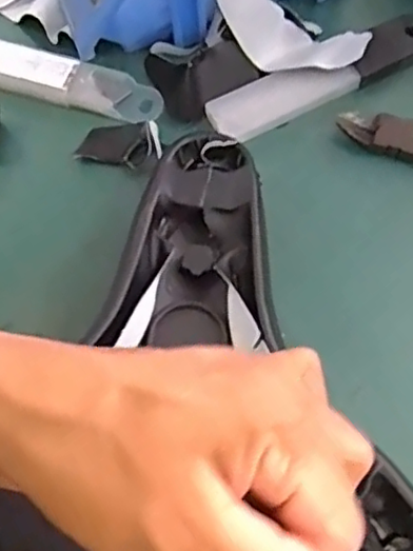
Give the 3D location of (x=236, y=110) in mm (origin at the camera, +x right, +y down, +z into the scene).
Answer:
(16, -85, 339)

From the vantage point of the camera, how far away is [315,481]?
178 millimetres

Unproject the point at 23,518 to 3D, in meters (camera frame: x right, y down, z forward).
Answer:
(-0.064, 0.084, 0.249)

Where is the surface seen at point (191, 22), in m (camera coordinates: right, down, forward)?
(-0.008, -0.134, 0.345)

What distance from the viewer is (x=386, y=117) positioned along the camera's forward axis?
1.100ft

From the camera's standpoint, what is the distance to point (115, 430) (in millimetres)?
170

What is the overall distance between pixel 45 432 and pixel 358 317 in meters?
0.202

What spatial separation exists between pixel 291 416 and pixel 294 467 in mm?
12

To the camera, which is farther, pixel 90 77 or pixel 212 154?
pixel 90 77

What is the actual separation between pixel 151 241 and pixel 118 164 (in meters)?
0.082

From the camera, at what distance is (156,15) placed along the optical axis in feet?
1.110

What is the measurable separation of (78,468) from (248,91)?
0.751ft

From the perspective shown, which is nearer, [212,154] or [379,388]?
[212,154]

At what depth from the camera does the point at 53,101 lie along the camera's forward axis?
35.0 centimetres

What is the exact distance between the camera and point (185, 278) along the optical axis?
289mm

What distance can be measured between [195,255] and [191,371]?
0.110m

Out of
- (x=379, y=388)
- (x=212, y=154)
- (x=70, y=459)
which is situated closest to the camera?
(x=70, y=459)

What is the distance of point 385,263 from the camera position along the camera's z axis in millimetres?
336

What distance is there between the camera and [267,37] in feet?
1.162

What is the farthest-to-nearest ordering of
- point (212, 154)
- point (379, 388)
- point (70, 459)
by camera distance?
point (379, 388) → point (212, 154) → point (70, 459)

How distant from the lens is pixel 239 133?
0.338 metres

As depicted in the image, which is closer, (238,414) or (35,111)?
(238,414)

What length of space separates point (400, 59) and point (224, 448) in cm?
25.3
